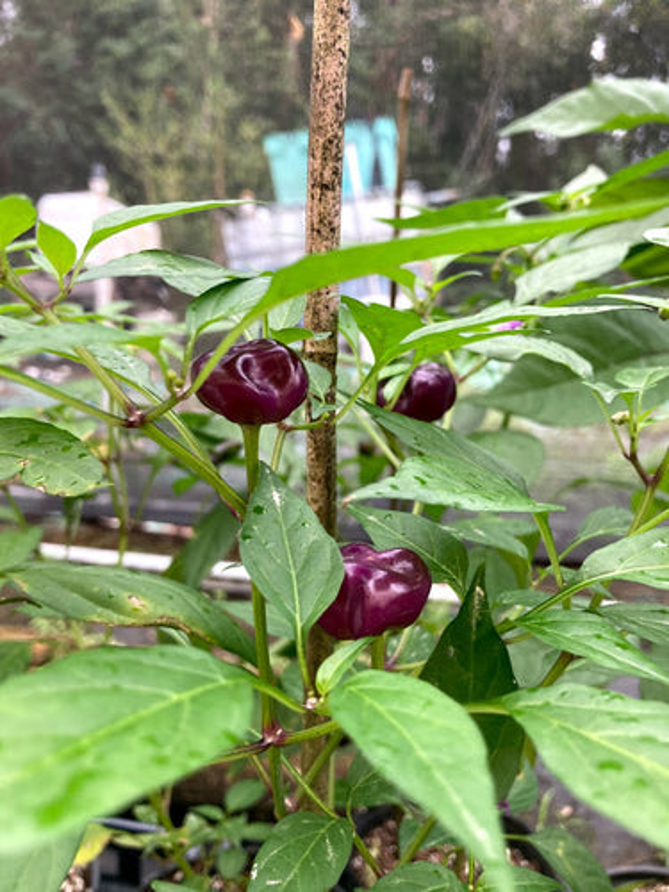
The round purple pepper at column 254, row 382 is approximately 1.6 in in width.
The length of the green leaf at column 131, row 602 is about 3.6 in.
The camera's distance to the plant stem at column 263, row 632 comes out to 17.0 in.
